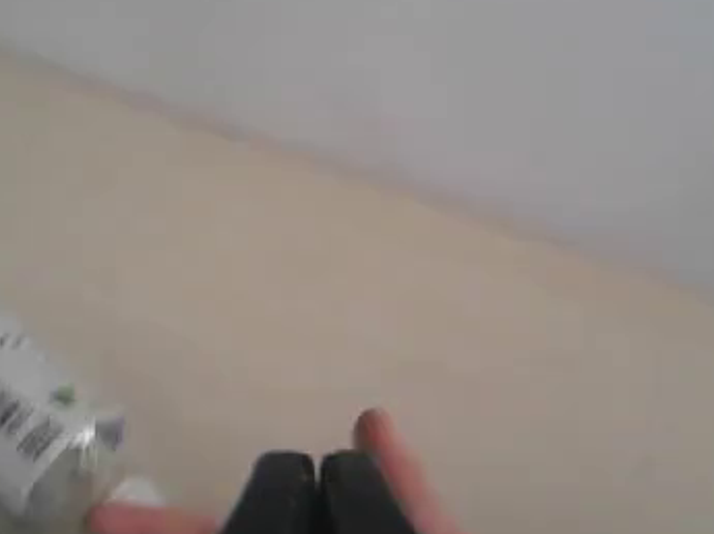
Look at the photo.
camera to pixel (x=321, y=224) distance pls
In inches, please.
24.5 in
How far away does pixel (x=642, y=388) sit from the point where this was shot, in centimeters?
58.4 cm
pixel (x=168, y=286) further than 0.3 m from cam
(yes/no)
yes
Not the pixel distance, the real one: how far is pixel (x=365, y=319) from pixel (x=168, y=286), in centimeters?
11.1 cm
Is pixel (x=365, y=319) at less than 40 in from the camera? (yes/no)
yes
